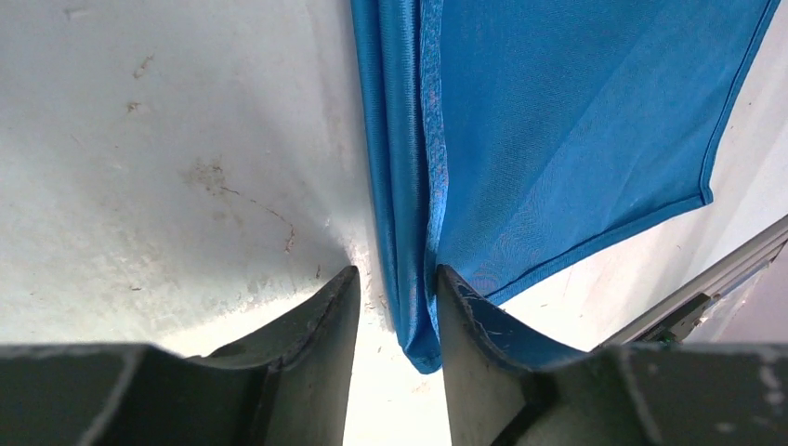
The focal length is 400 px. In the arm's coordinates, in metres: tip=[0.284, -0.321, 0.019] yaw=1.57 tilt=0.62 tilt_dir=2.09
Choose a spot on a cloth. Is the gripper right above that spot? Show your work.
Cloth: at (548, 104)
Where the gripper would land: (386, 267)
Gap right in the picture ≈ 0.074 m
Gap up in the picture ≈ 0.050 m
Picture right, in the arm's axes = (cos(yaw), sin(yaw)) = (cos(1.57), sin(1.57)) = (0.001, 1.000)
Picture up, in the arm's axes = (-sin(yaw), cos(yaw)) = (-1.000, 0.001)
Move = gap right · picture right + gap up · picture up = 0.074 · (0.001, 1.000) + 0.050 · (-1.000, 0.001) = (-0.050, 0.074) m
New position = tip + move = (0.284, -0.321) + (-0.050, 0.074) = (0.234, -0.247) m
Length of the move = √((-0.050)² + 0.074²) = 0.089 m
Lined up (within 0.02 m)? 0.089 ≥ 0.02, so no
